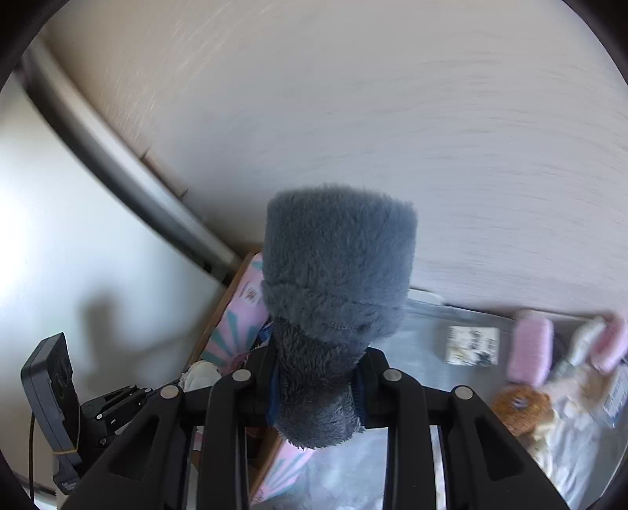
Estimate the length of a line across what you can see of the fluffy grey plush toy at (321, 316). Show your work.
Real size ≈ 4.7 cm
Edge pixels: (267, 310), (398, 326)
Apparent size = sqrt((398 - 267)^2 + (326 - 310)^2) = 132 px
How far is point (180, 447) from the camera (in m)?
0.047
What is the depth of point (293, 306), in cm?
7.9
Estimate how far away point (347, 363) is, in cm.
8.0
